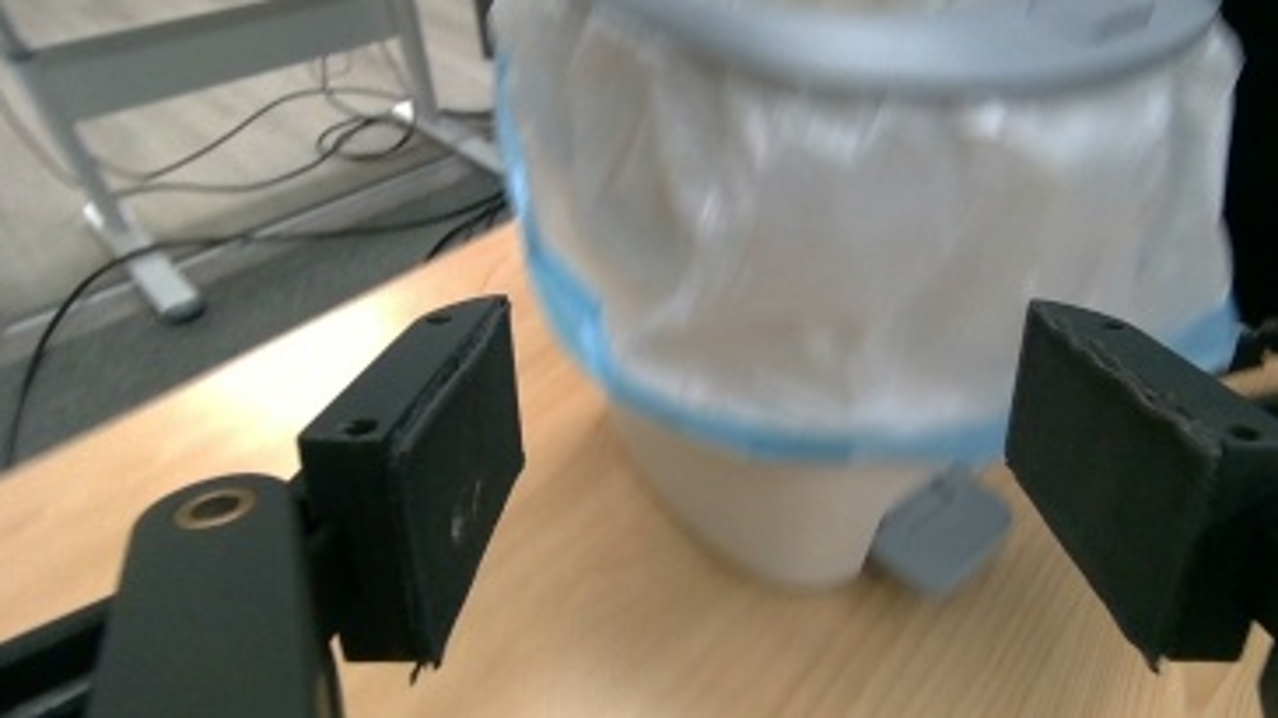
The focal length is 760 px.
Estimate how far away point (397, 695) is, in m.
0.31
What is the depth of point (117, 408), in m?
1.24
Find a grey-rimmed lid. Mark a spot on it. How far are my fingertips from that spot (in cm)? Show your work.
Where the fingertips would meet: at (751, 328), depth ≈ 10.8 cm
Grey-rimmed lid: at (1111, 19), depth ≈ 20.8 cm
Ahead = object depth - fingertip depth = 20.8 - 10.8 = 10.0 cm
Right of the fingertips ≈ 10.4 cm
Down from the fingertips ≈ -9.0 cm
Straight-line distance = √(ahead² + right² + down²) = √(10.0² + 10.4² + (-9.0)²) = 17.0 cm
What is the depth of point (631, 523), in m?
0.38
